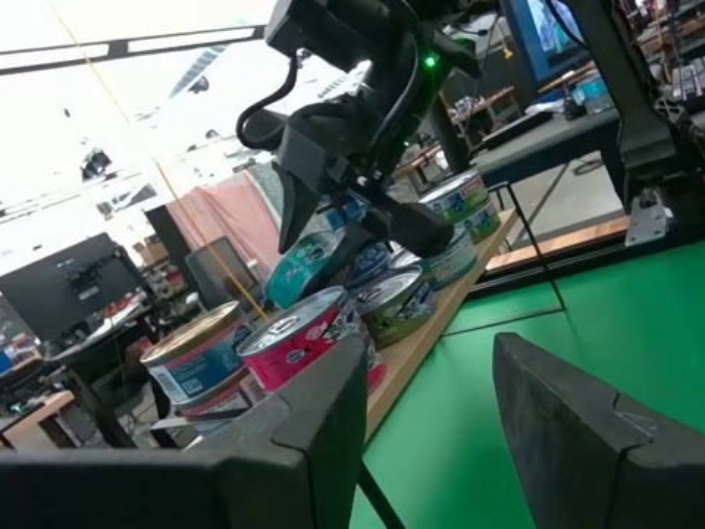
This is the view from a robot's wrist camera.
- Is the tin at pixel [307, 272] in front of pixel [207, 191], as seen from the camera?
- yes
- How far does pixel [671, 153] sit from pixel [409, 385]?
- That's roughly 426 mm.
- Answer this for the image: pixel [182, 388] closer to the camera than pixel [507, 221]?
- yes
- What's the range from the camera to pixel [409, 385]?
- Close to 627 mm.
